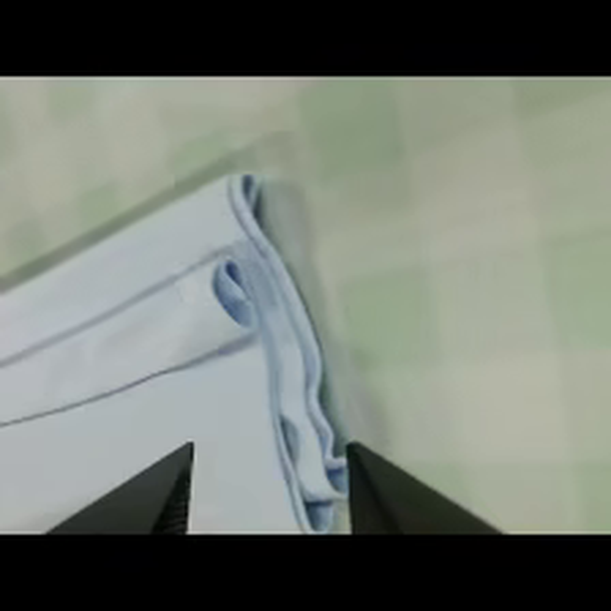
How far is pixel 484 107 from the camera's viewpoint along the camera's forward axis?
21.4 cm

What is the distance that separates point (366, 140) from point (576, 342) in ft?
0.351

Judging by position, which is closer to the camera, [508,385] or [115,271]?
[508,385]

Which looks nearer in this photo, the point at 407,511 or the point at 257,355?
the point at 407,511

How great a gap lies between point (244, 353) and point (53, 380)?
171 mm

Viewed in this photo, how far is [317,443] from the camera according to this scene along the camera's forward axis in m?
0.295

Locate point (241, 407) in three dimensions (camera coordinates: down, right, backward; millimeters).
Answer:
(35, -12, -323)

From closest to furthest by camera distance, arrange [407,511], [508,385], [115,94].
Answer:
[407,511]
[508,385]
[115,94]

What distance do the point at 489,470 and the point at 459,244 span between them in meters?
0.091

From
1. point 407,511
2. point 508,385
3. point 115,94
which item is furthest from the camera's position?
point 115,94

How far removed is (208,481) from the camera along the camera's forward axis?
354 millimetres

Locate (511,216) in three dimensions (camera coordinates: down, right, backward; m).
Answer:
(-0.043, 0.085, -0.217)

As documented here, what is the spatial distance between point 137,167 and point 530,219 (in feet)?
0.649

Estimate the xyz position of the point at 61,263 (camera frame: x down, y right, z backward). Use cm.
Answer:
(-4.7, -12.5, -38.4)

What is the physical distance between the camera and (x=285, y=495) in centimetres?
31.9

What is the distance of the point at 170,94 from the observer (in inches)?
11.75

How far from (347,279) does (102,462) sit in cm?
23.4

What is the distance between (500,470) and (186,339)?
0.169 metres

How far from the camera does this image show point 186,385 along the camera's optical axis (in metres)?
0.345

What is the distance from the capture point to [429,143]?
0.228 metres

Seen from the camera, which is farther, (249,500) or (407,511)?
(249,500)

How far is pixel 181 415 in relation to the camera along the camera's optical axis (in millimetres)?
355

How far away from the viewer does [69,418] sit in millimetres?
423
